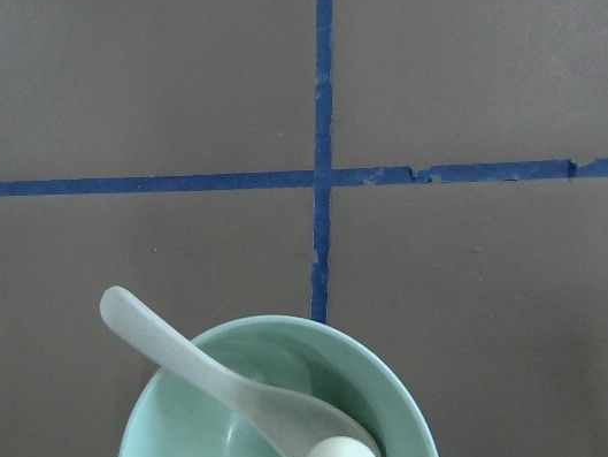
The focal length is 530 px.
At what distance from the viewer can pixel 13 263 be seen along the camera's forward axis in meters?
0.331

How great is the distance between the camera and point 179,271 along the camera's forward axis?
30.5cm

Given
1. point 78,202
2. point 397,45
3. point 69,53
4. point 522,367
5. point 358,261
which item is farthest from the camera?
point 69,53

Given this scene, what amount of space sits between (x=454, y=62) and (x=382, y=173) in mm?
74

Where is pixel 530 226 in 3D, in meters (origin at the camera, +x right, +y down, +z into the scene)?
(0.114, -0.001, 0.270)

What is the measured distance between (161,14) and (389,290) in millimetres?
232

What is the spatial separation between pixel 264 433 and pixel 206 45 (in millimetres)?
232

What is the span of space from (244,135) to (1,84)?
0.187 m

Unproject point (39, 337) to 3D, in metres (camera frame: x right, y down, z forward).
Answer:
(-0.158, 0.065, 0.316)

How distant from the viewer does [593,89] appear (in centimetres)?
27.8

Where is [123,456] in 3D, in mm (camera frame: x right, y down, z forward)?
(-79, 99, 231)

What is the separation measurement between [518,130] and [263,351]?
0.571 ft

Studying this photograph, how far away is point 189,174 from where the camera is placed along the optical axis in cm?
31.8

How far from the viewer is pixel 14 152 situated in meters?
0.350

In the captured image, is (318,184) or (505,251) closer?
(505,251)

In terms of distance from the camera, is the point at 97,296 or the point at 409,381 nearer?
the point at 409,381

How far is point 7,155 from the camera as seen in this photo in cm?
35.0

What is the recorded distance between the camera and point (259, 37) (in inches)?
12.89

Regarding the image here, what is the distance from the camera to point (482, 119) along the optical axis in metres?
0.286

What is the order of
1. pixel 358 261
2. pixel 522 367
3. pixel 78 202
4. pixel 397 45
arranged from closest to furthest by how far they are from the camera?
pixel 522 367 → pixel 358 261 → pixel 397 45 → pixel 78 202

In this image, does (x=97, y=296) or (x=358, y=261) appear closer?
(x=358, y=261)

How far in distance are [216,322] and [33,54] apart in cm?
23.2

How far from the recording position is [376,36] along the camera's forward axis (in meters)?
0.310
